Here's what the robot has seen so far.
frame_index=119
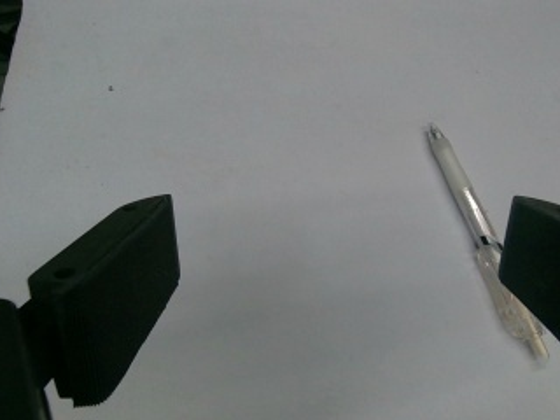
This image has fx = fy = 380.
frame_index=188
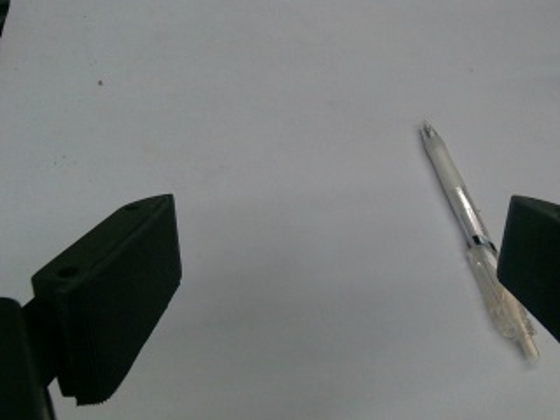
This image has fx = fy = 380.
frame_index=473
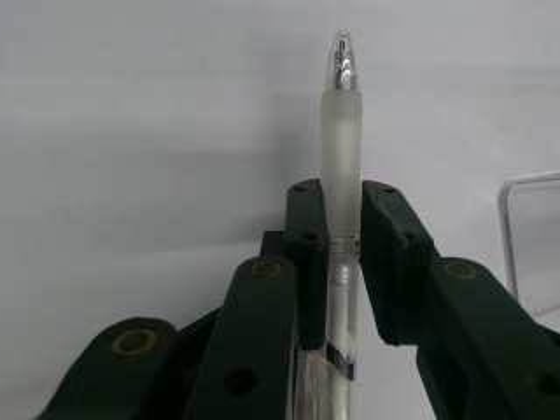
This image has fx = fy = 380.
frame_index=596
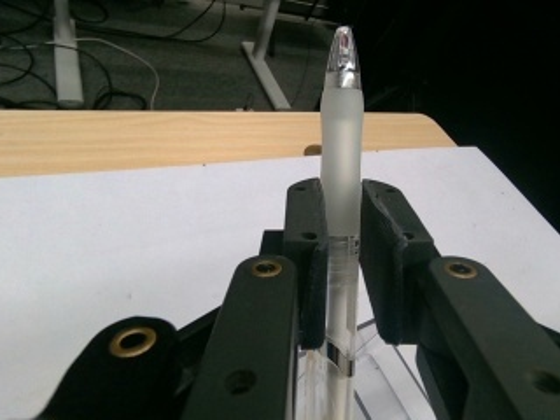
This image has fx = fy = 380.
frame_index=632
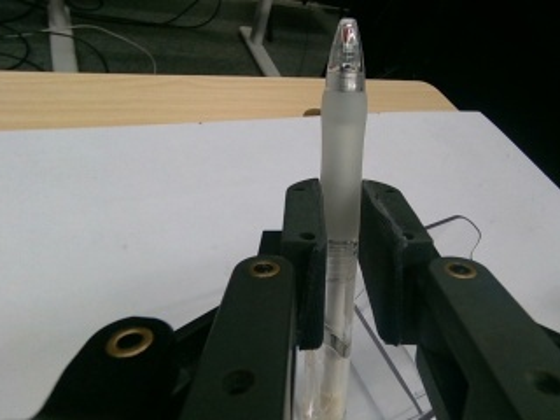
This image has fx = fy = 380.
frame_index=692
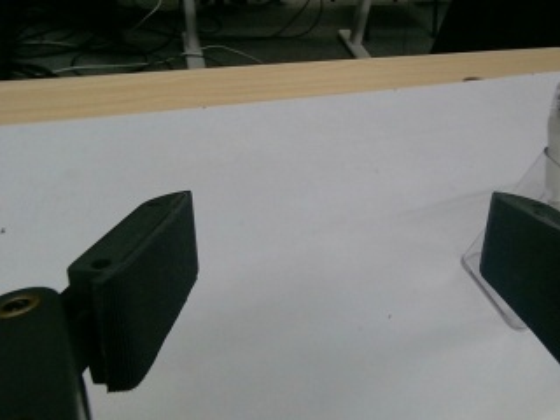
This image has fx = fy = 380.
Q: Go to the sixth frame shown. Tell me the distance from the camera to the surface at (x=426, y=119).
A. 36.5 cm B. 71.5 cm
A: A
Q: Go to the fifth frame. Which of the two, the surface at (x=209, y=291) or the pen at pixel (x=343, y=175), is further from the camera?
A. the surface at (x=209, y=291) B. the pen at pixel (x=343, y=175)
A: A
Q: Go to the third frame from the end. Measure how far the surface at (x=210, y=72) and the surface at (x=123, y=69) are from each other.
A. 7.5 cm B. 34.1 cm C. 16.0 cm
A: B
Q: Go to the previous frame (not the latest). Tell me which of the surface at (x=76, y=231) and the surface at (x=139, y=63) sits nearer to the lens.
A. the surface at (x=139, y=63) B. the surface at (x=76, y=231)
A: B
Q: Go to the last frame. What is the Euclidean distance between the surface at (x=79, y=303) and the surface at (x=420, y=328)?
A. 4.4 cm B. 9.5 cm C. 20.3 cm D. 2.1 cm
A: C
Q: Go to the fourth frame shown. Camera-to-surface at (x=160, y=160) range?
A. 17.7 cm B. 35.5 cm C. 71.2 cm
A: B
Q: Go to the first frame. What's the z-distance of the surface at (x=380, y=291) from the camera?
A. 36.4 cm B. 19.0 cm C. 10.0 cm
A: B
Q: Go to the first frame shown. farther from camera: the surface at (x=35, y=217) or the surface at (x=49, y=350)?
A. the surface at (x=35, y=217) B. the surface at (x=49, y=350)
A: A
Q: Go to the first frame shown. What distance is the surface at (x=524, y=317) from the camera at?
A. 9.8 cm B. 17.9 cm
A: B
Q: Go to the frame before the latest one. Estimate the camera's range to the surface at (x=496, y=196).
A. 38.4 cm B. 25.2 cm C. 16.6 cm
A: A
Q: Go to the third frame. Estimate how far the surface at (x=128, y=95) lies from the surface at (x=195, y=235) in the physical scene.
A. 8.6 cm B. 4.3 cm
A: B
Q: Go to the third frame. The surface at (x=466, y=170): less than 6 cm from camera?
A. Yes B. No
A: B
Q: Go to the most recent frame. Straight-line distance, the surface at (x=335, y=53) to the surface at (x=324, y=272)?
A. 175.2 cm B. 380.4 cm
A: A
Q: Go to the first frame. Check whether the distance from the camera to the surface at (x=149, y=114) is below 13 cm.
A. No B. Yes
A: A
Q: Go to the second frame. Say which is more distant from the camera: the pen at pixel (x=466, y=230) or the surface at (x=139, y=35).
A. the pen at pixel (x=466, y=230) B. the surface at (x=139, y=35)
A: B
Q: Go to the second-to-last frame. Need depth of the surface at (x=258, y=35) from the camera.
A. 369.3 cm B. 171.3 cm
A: B
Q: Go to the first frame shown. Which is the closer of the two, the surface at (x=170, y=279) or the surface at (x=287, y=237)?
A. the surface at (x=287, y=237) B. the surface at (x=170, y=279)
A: B
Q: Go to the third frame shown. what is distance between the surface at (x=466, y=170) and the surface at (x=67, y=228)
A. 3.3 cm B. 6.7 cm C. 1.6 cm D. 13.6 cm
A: D
